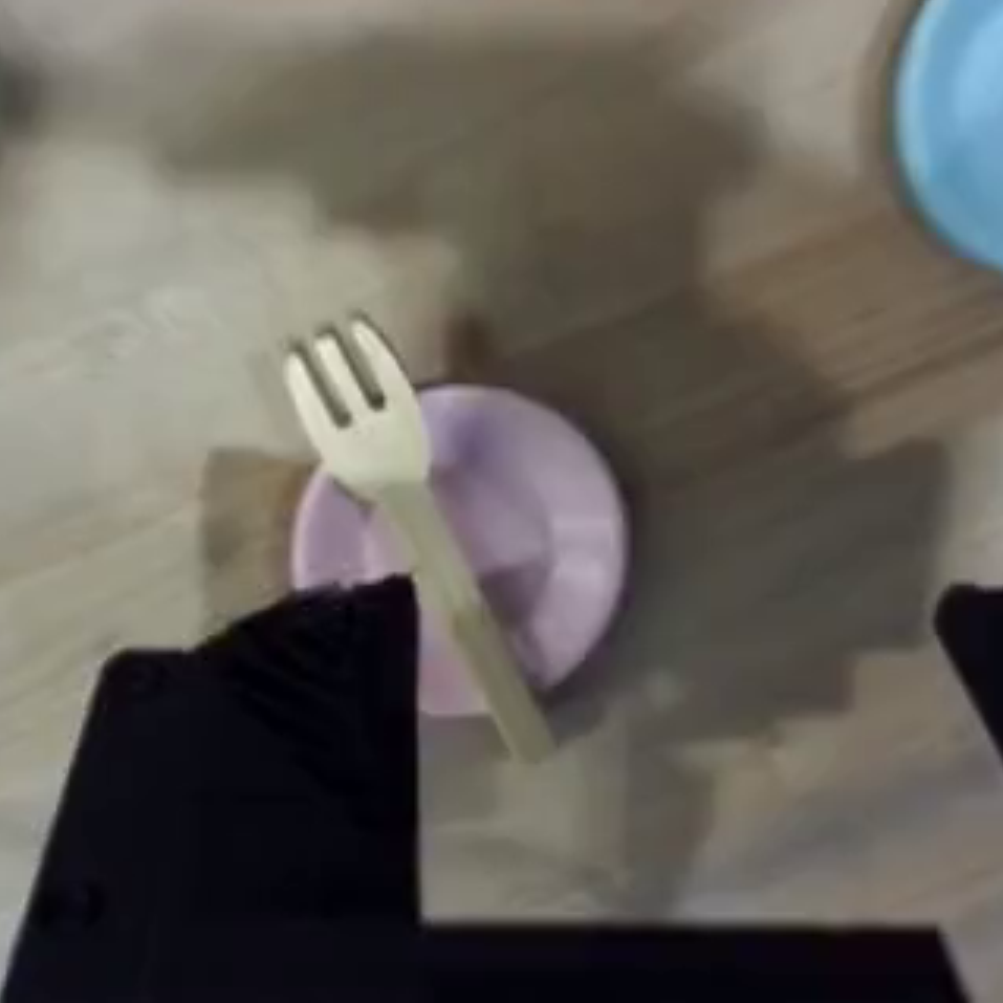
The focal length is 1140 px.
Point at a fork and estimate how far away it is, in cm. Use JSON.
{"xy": [410, 520], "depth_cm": 25.8}
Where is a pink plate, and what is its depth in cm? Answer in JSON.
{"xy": [479, 545], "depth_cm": 27.2}
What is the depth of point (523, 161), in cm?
25.9
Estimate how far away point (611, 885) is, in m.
0.306
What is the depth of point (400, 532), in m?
0.259
